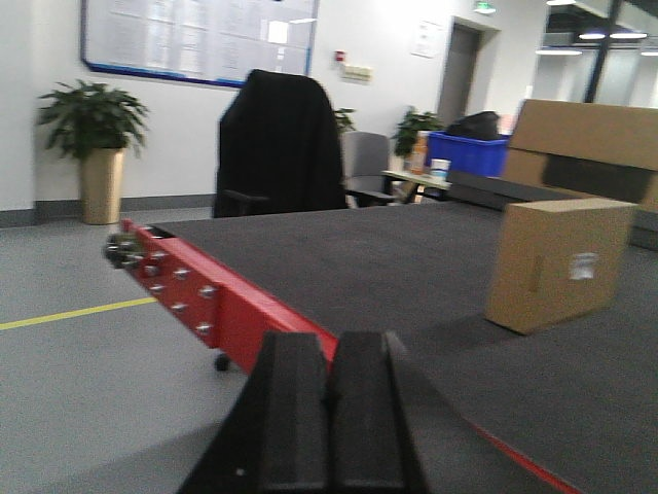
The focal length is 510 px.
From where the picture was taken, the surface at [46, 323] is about 81.3 in away.
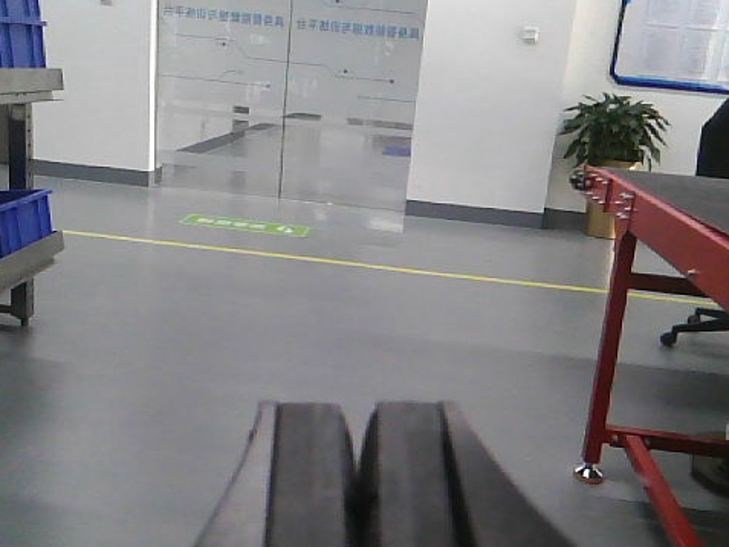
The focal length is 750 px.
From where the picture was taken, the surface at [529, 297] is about 137.0 in away.
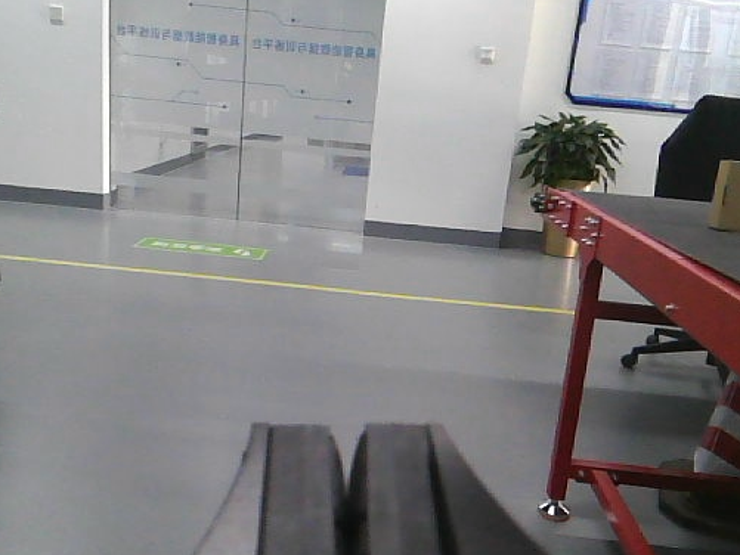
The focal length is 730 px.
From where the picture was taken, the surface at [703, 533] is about 70.9 in away.
